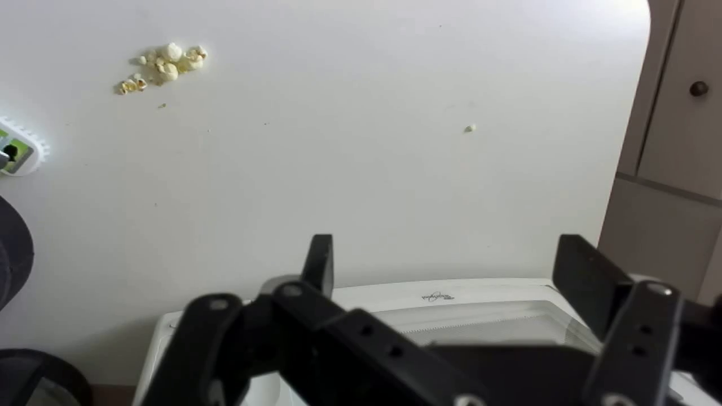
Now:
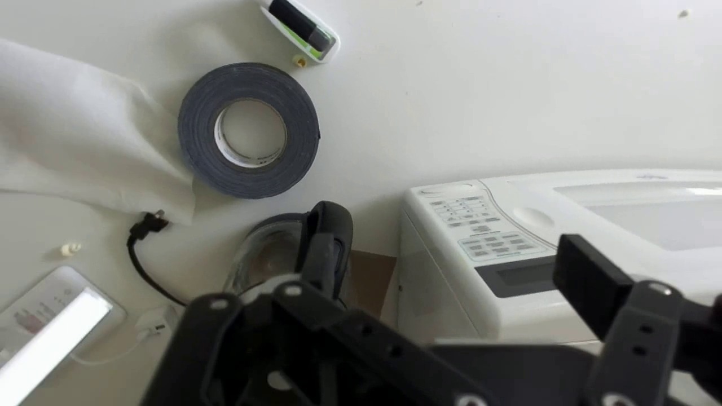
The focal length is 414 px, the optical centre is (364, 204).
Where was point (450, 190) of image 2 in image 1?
hidden
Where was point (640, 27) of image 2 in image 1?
[425, 140]
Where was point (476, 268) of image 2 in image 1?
out of view
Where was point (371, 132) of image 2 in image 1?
[107, 249]
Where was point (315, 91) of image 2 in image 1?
[17, 202]
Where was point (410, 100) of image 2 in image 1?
[157, 212]
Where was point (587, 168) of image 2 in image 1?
[382, 279]
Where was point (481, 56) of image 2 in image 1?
[245, 165]
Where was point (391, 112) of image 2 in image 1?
[132, 226]
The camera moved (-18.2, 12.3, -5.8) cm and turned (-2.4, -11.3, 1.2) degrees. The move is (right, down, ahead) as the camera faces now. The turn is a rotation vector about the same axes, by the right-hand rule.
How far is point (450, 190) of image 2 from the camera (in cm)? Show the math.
Same point in image 1: hidden, so can't triangulate
Depth ≈ 49.4 cm
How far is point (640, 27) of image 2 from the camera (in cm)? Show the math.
Same point in image 1: (425, 140)
Lens distortion: small
With the camera's turn undone = (425, 140) rotated by (2.4, 11.3, -1.2) degrees = (511, 116)
Parallax in x = 511 - 640 = -129 px
Pixels from centre = 511 - 364 = 147 px
Depth = (focal length · move right - pixels from centre · move ahead) / parallax = (414 · (-18.2) - 147 · (-5.8)) / (-129) = (-7534.8 - (-852.6)) / (-129) = -6682.2 / (-129) = 51.8 cm
